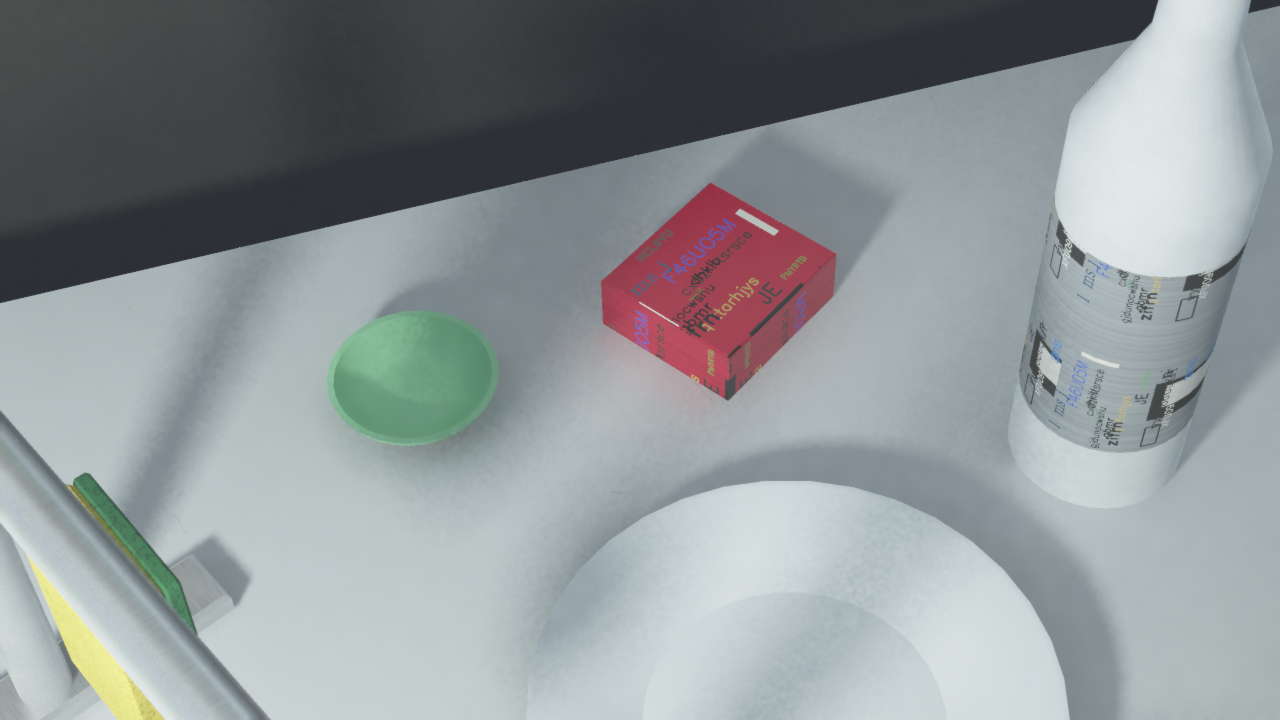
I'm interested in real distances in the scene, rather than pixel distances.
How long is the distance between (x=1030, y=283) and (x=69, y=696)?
0.474m

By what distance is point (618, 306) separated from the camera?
94.7cm

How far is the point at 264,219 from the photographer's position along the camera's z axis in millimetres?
1140

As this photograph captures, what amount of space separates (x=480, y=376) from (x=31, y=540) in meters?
0.353

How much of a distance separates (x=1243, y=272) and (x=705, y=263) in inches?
10.22

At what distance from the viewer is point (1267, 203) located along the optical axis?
101.1 centimetres

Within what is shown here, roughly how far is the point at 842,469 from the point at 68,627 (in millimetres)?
363

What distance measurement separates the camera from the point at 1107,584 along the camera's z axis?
0.871m

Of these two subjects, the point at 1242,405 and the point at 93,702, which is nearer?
the point at 93,702

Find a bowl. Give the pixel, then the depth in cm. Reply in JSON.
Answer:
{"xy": [412, 377], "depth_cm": 94.3}

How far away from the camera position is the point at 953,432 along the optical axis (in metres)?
0.924

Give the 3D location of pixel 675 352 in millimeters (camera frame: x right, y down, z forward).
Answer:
(16, -3, 940)

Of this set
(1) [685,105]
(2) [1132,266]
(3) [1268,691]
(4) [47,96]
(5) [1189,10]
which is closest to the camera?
(5) [1189,10]

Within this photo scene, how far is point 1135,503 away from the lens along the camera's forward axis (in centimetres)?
89.7

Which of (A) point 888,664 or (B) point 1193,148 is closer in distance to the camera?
(B) point 1193,148

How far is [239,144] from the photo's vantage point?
1.093 meters

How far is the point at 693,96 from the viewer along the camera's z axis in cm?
117.0

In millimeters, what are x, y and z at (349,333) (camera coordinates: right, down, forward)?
(-136, -12, 966)
